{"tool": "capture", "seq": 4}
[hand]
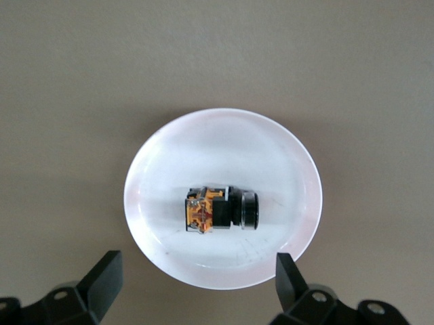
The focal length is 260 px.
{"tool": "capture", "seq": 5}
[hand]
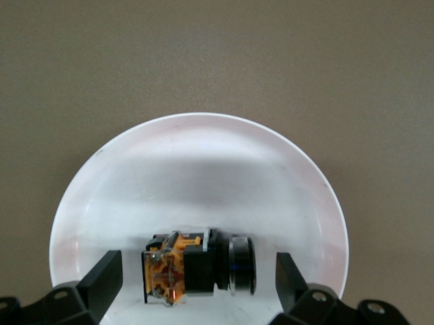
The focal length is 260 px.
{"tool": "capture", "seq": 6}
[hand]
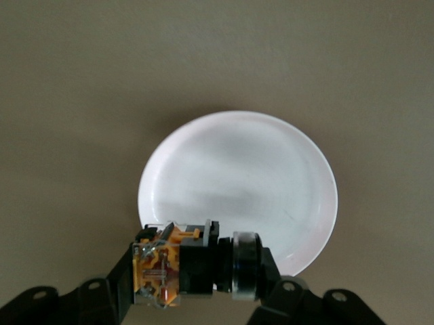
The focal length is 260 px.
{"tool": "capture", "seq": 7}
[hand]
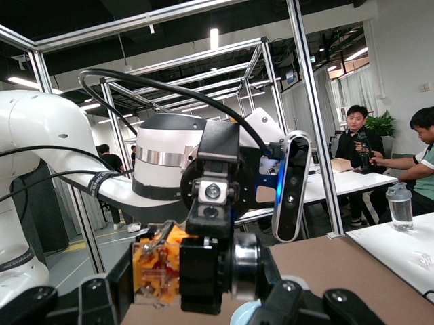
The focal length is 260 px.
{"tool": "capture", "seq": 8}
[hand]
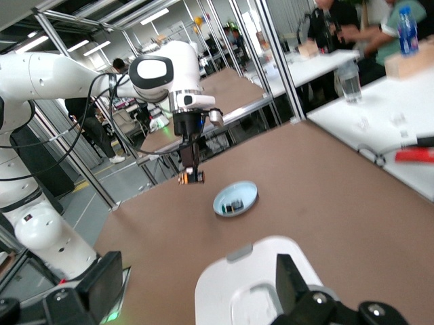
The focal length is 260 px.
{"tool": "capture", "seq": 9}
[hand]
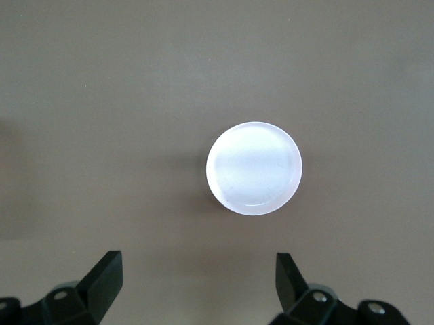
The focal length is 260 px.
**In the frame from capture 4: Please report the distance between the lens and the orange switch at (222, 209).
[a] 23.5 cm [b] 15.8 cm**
[a] 23.5 cm

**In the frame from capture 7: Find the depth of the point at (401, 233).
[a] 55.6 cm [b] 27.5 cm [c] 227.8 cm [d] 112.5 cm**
[d] 112.5 cm

